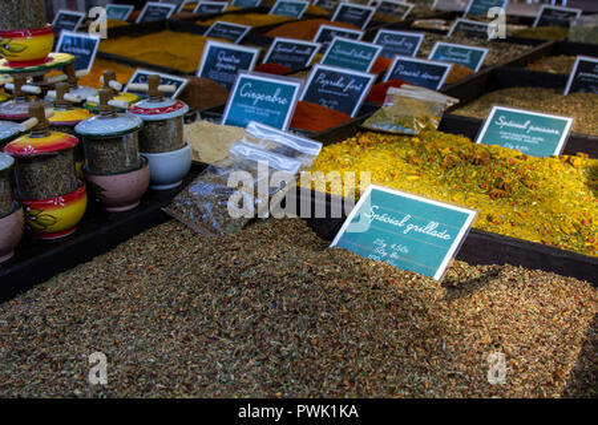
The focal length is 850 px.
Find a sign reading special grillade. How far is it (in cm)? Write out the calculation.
Position in the image: (405, 230)
Endpoints: (343, 223), (464, 237)
Size in pixels = sqrt((464 - 343)**2 + (237 - 223)**2) = 122 px
True size ~ 12.9 cm
Depth = focal length * true size / size in pixels = 850 * 12.9 / 122 = 89.9 cm
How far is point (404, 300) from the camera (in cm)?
80.7
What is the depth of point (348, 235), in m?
0.922
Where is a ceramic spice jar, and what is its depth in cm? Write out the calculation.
Position in the image: (110, 137)
Endpoints: (104, 89), (114, 173)
Size in pixels = sqrt((114 - 104)**2 + (173 - 89)**2) = 85 px
True size ~ 9.1 cm
Depth = focal length * true size / size in pixels = 850 * 9.1 / 85 = 91.0 cm
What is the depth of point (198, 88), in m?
1.384
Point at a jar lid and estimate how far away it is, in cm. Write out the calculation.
Position in the image: (40, 145)
Endpoints: (4, 149), (77, 140)
Size in pixels = sqrt((77 - 4)**2 + (149 - 140)**2) = 74 px
True size ~ 7.4 cm
Depth = focal length * true size / size in pixels = 850 * 7.4 / 74 = 85.0 cm
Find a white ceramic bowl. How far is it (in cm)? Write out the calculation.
Position in the image: (169, 168)
Endpoints: (150, 182), (190, 150)
Size in pixels = sqrt((190 - 150)**2 + (182 - 150)**2) = 51 px
True size ~ 6.1 cm
Depth = focal length * true size / size in pixels = 850 * 6.1 / 51 = 101.7 cm
